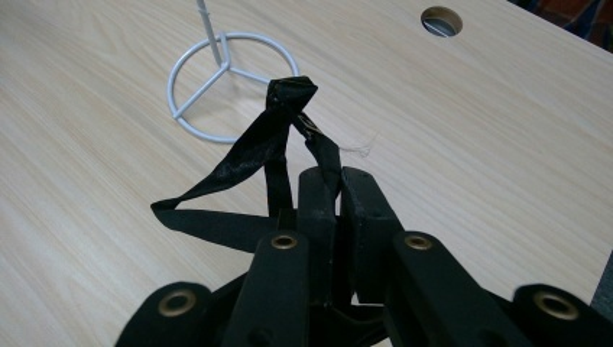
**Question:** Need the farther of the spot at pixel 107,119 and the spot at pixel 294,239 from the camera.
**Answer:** The spot at pixel 107,119.

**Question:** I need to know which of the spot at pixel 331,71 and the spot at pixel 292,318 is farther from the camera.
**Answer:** The spot at pixel 331,71.

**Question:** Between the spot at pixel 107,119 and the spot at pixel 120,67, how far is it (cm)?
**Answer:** ~6.5 cm.

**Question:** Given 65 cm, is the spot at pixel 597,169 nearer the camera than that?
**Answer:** Yes.

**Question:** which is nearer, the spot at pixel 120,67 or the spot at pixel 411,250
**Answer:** The spot at pixel 411,250.

